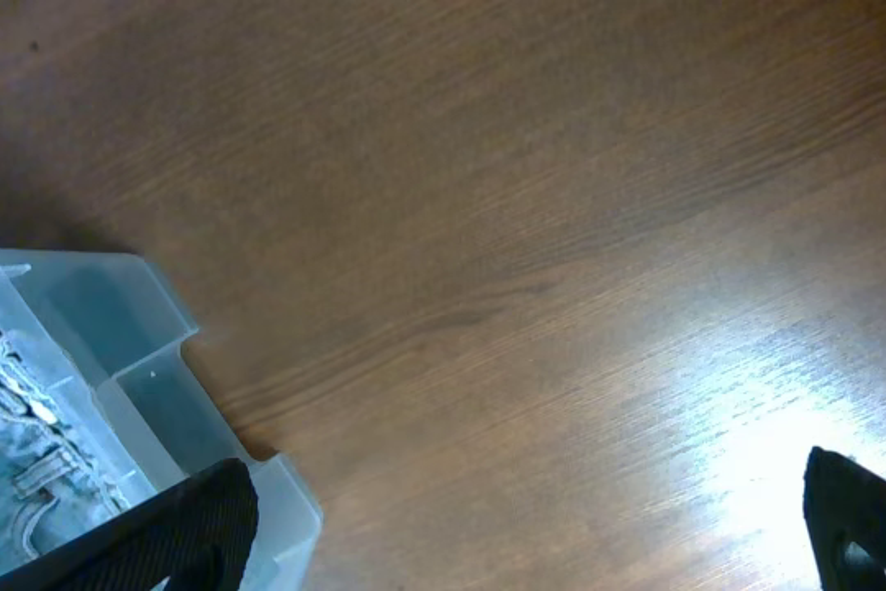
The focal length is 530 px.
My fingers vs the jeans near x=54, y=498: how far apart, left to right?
0.242 m left.
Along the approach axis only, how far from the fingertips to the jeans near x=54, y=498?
Around 0.137 m.
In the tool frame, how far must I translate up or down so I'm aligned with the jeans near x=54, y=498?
0.145 m down.
